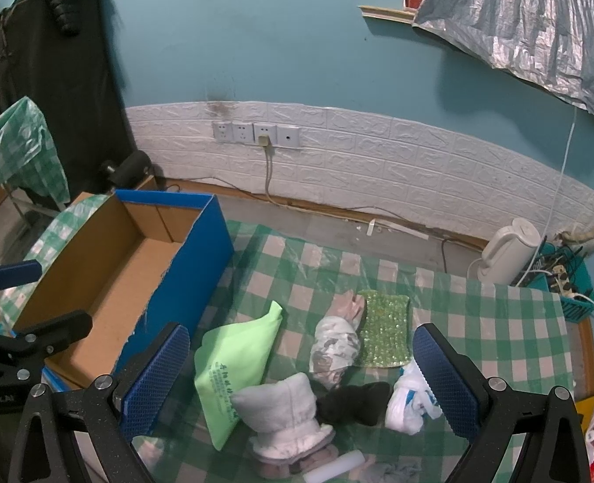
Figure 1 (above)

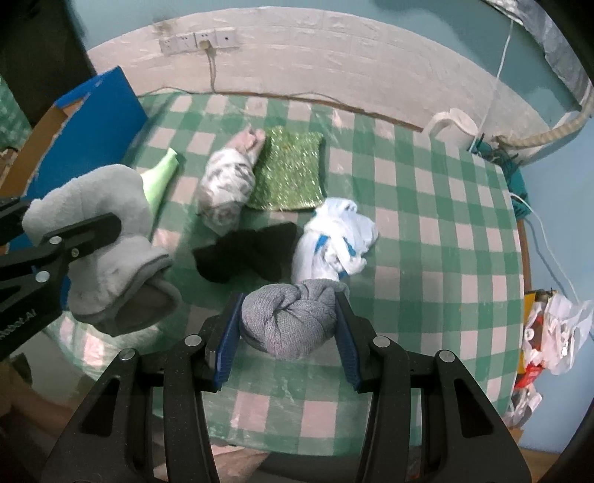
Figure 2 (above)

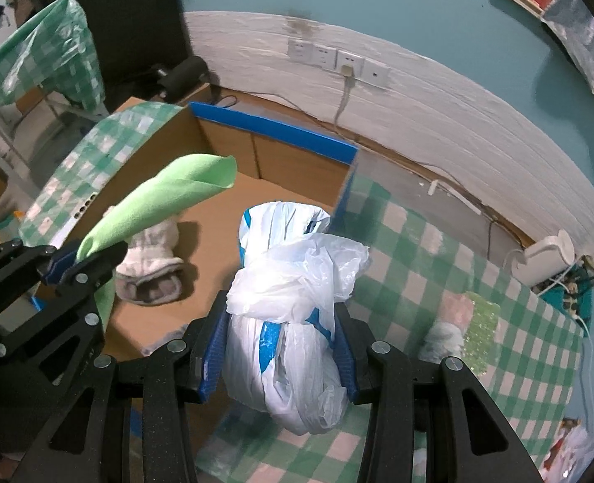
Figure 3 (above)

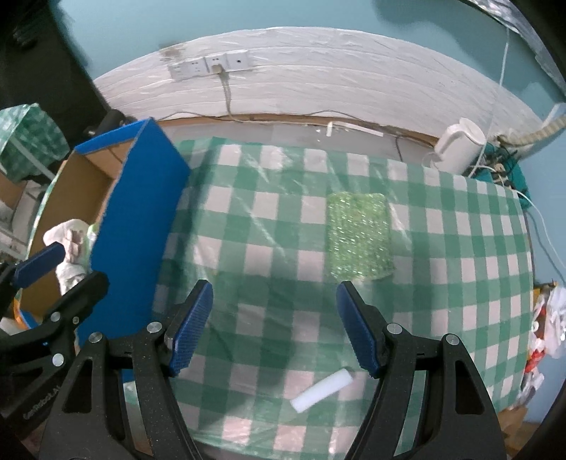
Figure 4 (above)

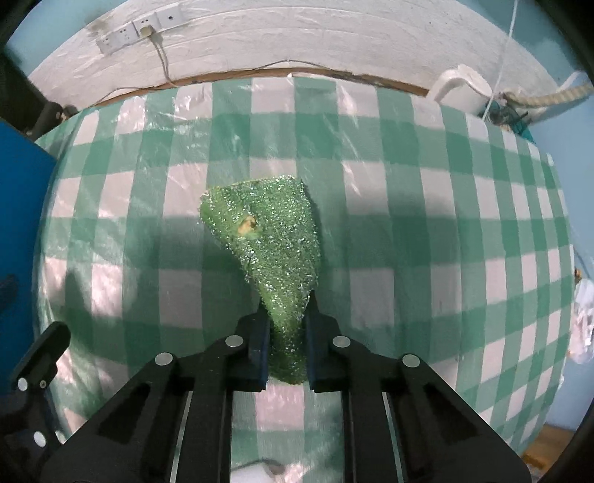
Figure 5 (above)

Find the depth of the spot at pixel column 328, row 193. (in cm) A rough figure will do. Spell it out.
Fourteen centimetres
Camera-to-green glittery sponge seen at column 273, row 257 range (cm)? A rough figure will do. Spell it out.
Eleven centimetres
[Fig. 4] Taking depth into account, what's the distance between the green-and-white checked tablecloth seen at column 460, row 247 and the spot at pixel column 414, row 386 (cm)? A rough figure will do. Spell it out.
Twenty centimetres
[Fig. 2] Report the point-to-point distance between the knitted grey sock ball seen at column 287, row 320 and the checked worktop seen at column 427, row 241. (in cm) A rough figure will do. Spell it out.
Twenty-two centimetres
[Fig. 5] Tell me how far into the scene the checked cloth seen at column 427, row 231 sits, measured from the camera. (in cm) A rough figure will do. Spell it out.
Thirteen centimetres
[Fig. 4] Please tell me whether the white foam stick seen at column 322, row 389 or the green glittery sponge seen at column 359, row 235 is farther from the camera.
The green glittery sponge
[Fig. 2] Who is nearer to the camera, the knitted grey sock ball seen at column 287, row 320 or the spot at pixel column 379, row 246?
The knitted grey sock ball seen at column 287, row 320
